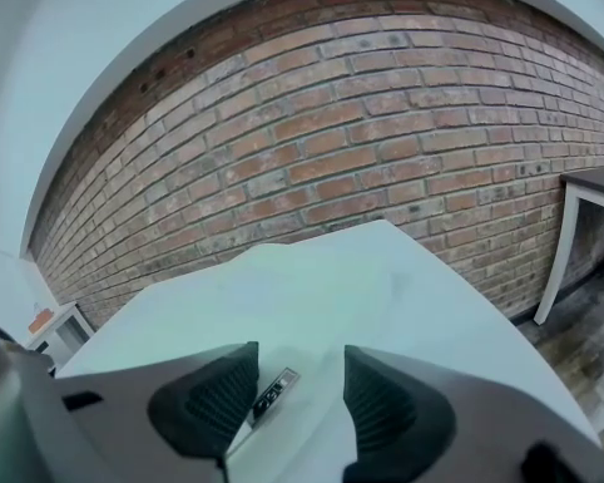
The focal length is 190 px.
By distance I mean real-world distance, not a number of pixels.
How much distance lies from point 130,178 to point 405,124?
2.924 ft

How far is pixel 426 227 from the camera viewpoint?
1.685 feet

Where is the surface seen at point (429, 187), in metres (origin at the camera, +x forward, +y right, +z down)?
(0.472, 0.357, -0.156)

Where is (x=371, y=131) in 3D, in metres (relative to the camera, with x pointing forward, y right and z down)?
(0.438, 0.178, -0.284)

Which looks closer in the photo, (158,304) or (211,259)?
(158,304)

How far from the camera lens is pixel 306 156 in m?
0.477

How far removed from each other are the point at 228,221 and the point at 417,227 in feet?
1.878

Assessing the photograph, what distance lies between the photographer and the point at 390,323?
0.605 ft

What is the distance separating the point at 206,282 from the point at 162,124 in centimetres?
51.0

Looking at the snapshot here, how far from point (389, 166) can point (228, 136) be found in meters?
0.439

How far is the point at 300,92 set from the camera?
41.7 cm

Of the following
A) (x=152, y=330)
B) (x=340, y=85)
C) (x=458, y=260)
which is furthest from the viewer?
(x=458, y=260)

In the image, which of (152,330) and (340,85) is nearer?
(152,330)

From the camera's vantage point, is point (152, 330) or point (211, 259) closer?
point (152, 330)

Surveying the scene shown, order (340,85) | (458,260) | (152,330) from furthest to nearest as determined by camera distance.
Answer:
(458,260) > (340,85) > (152,330)

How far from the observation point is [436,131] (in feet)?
1.362

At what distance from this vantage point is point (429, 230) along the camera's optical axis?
51.5 cm

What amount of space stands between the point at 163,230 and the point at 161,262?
0.492ft

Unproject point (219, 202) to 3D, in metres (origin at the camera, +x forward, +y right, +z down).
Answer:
(0.541, -0.247, -0.119)

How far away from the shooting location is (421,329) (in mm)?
163

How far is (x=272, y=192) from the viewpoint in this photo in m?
0.519

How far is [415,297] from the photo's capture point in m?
0.201

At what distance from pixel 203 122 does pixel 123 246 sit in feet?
2.089
